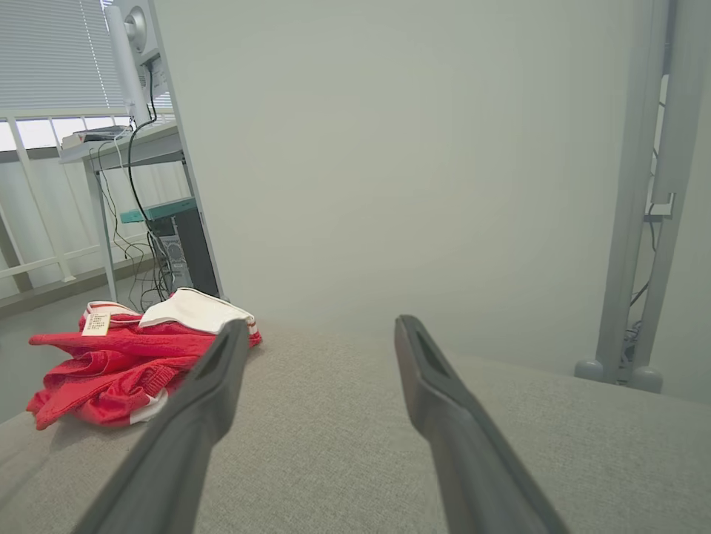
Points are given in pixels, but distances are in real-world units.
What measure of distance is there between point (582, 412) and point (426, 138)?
421 millimetres

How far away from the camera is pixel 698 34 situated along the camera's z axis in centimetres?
41.4

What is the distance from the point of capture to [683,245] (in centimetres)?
48.2

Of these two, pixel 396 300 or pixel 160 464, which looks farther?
pixel 396 300

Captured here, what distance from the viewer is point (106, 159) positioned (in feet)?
3.396

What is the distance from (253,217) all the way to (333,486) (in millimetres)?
642

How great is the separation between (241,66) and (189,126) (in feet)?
0.696

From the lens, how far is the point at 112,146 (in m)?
0.960

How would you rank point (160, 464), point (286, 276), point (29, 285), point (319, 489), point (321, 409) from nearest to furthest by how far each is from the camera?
point (160, 464)
point (319, 489)
point (321, 409)
point (286, 276)
point (29, 285)

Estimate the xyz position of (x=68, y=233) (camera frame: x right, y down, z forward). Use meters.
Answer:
(-1.402, -0.165, 1.629)

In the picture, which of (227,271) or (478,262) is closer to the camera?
(478,262)

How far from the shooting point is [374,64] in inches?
22.58

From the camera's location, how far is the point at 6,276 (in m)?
1.474

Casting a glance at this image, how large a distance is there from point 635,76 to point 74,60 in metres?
2.103

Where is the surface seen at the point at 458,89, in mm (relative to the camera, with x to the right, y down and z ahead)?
(147, -255, 538)

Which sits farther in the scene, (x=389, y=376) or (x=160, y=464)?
(x=389, y=376)

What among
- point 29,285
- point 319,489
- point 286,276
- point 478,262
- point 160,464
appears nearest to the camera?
point 160,464

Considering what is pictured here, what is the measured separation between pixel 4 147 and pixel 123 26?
3.555 ft

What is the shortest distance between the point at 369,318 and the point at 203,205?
1.604 ft

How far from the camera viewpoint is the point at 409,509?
243 mm

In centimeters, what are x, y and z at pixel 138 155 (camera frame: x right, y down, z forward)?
(-63.2, -32.5, 99.5)

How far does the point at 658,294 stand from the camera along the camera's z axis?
512 millimetres

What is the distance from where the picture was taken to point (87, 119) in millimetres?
1560
